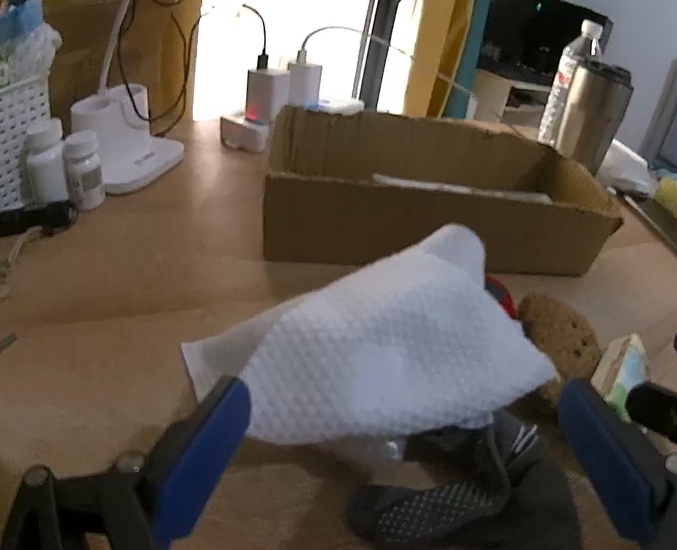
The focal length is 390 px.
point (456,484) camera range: 0.14 m
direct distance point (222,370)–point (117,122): 0.27 m
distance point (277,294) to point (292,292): 0.01 m
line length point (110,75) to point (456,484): 0.47 m
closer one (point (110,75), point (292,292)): point (292,292)
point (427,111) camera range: 1.09 m
